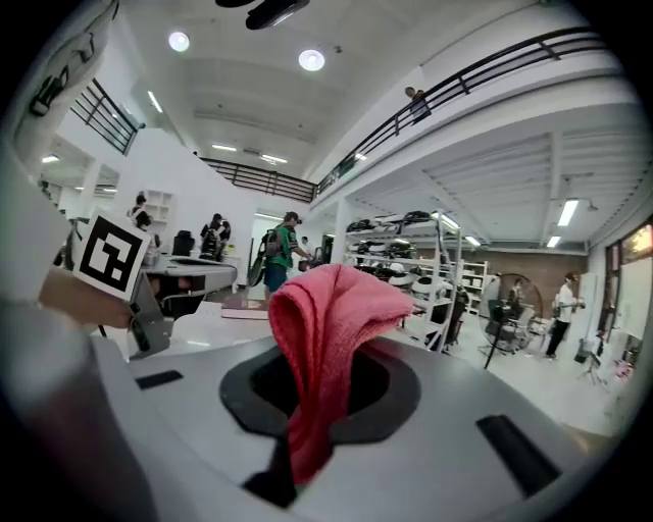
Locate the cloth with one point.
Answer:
(332, 316)

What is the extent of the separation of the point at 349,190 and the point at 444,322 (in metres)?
2.713

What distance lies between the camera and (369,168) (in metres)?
2.314

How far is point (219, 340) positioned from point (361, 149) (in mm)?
3828

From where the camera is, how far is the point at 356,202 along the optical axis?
367.0 centimetres

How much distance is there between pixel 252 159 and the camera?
6384 mm

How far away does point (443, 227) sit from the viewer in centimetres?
143.4

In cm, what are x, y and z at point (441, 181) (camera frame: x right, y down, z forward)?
(192.2, -122.4, 208.5)

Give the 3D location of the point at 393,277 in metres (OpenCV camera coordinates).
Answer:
(0.867, 0.305, 1.900)

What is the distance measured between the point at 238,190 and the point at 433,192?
388.9 cm

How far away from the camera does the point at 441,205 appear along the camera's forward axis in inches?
112.32

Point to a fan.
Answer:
[508,316]

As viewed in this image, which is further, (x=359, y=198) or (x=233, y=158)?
(x=233, y=158)

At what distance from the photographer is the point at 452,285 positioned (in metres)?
1.589

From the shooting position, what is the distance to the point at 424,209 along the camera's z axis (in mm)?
3313

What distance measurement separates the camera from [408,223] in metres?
1.737

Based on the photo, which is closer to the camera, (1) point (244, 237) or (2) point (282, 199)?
(1) point (244, 237)

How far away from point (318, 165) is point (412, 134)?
16.379ft

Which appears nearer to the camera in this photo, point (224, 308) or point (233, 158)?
point (224, 308)
